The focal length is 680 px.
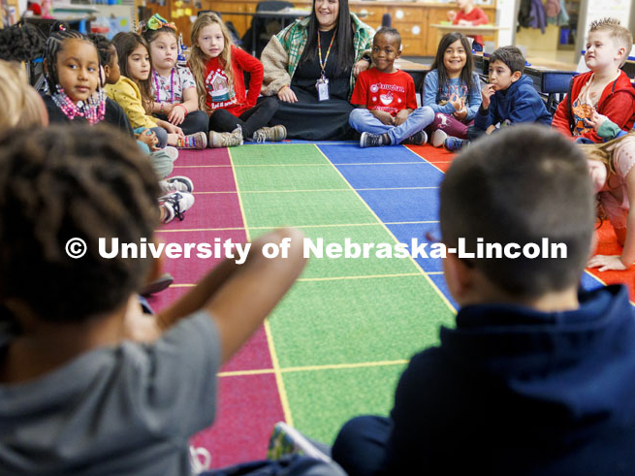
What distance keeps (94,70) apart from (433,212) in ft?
5.35

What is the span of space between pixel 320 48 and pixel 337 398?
3846mm

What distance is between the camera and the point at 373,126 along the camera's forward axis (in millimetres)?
4818

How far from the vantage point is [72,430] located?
26.0 inches

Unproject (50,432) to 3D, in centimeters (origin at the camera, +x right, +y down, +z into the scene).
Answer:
(-26, 19, 66)

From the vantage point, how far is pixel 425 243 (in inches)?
108

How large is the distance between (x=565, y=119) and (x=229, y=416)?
3.02 meters

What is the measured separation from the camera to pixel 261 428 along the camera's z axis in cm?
158

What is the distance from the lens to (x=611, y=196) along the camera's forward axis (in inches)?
104

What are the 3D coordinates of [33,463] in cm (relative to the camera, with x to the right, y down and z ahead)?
(-28, 22, 67)

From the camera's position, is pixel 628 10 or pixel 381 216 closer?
pixel 381 216

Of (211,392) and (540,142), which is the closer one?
(211,392)

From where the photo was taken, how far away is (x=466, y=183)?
92 cm

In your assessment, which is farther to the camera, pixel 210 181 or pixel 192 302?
pixel 210 181

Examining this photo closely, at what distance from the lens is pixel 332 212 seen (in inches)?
125

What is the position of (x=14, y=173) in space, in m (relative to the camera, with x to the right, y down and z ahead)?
(-0.30, -0.06, 0.68)

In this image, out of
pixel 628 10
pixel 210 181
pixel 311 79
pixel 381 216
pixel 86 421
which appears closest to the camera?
pixel 86 421

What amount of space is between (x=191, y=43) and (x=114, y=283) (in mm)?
4222

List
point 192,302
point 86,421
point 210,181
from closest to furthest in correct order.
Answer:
point 86,421 < point 192,302 < point 210,181

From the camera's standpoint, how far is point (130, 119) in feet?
12.6

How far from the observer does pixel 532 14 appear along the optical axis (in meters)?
11.6

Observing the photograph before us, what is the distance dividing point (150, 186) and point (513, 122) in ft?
12.9

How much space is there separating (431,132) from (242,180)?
175 centimetres
